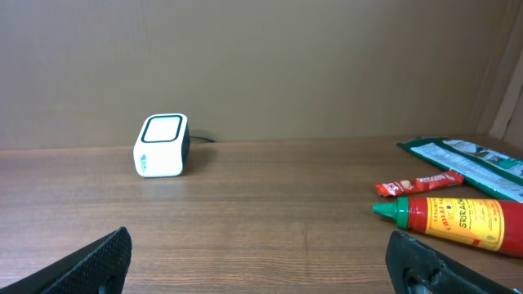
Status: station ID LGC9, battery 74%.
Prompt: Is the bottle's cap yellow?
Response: No, it's green.

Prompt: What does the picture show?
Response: A wooden table holds a small white device, a red bottle, a small red packet and a green and white package, with dark gripper fingers at the lower edges.

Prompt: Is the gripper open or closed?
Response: It's open.

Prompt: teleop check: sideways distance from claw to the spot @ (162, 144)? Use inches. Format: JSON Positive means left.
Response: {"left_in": 7.2}

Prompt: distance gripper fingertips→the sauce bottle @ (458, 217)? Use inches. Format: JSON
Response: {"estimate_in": 13.0}

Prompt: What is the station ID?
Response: The station ID is LGC9.

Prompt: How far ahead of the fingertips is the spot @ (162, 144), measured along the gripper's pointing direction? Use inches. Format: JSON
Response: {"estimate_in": 14.8}

